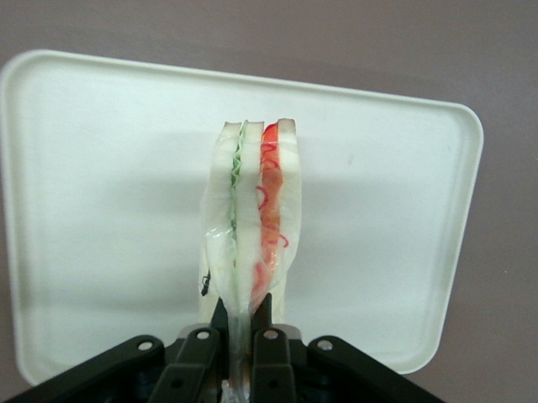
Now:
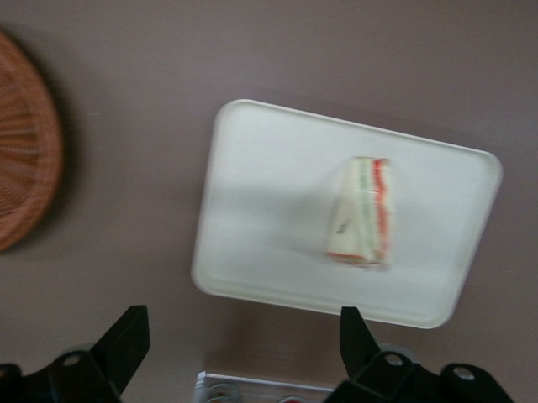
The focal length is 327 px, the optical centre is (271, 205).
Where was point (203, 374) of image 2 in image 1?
out of view
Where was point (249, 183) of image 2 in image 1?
[86, 203]
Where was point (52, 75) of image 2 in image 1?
out of view
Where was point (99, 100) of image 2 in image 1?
out of view
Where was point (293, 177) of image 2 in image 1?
[164, 182]
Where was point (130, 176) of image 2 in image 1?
out of view
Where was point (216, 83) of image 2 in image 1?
out of view
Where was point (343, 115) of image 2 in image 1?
[229, 66]
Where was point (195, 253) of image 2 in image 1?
[16, 337]
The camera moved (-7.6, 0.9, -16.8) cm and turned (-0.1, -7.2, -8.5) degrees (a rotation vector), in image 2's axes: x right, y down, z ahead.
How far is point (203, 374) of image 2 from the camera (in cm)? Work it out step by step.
Match in image 1: out of view, so can't triangulate
Depth ~ 49.3 cm
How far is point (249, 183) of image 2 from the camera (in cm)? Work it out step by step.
Match in image 1: (86, 203)
Lens distortion: small
With the camera's turn undone = (86, 203) rotated by (0.1, 7.2, 8.5) degrees = (139, 180)
Parallax in x = 139 - 249 = -110 px
Pixels from centre = 139 - 271 = -132 px
Depth = (focal length * move right - pixels from centre * move ahead) / parallax = (327 * (-7.6) - (-132) * (-16.8)) / (-110) = (-2485.2 - 2217.6) / (-110) = -4702.8 / (-110) = 42.8 cm
